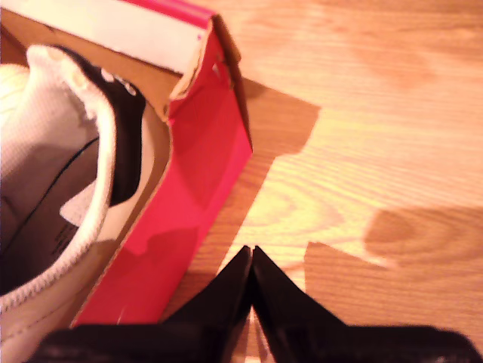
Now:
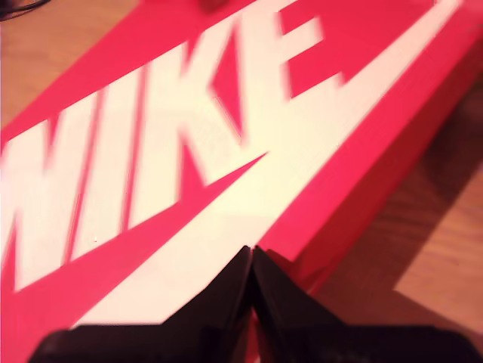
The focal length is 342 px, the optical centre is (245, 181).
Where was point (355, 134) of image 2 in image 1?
out of view
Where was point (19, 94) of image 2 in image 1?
out of view
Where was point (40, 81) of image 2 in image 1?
out of view
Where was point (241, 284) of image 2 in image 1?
on the gripper
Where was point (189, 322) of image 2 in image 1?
on the gripper
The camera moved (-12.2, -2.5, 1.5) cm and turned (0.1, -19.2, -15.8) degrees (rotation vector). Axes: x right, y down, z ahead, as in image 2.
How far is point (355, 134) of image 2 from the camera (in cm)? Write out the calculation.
Same point in image 1: out of view, so can't triangulate
Depth ≈ 15.1 cm
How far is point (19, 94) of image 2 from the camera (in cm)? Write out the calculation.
Same point in image 1: out of view, so can't triangulate
Depth ≈ 46.0 cm
